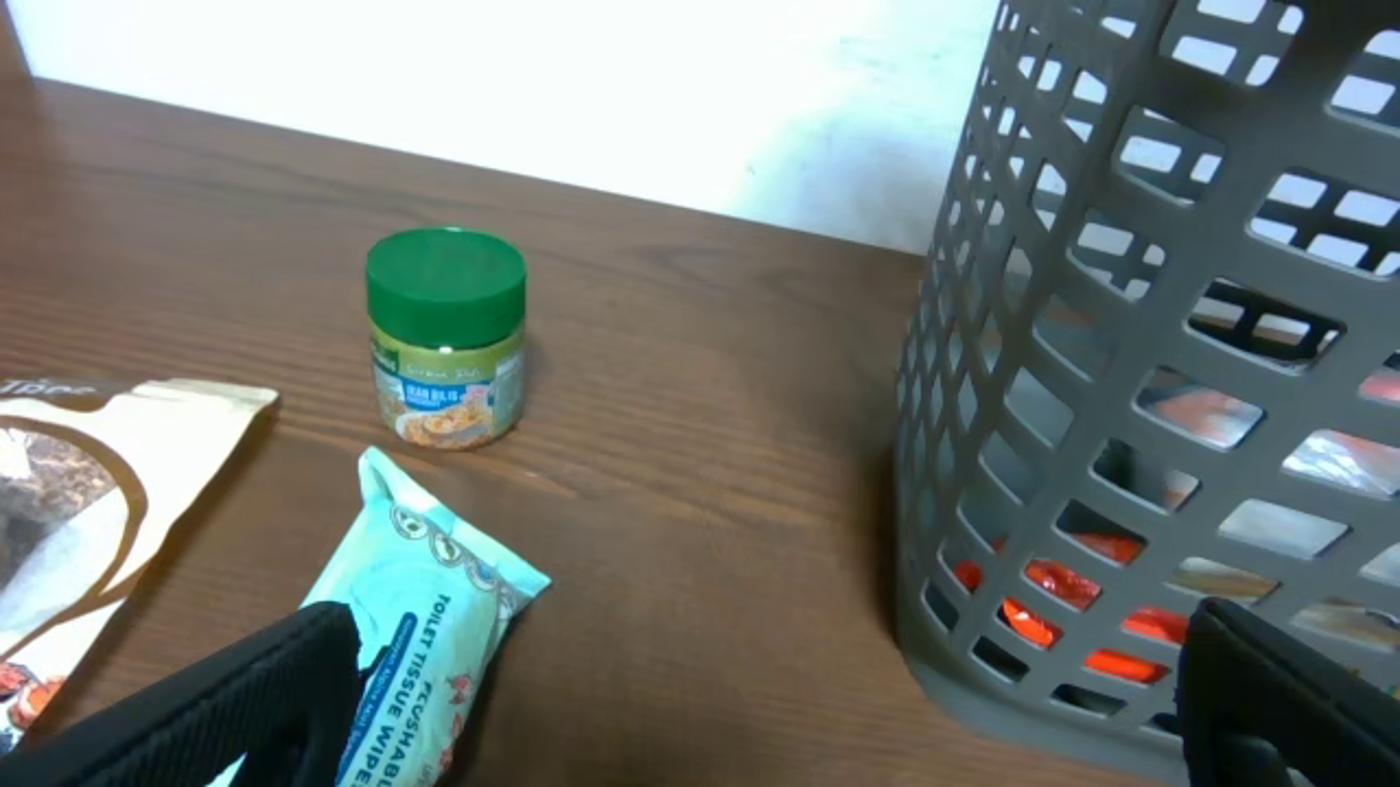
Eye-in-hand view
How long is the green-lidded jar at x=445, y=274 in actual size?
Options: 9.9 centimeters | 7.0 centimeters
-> 9.9 centimeters
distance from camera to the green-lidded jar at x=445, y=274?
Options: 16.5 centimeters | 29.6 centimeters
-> 29.6 centimeters
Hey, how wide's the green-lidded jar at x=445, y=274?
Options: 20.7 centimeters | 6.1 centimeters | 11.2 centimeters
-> 6.1 centimeters
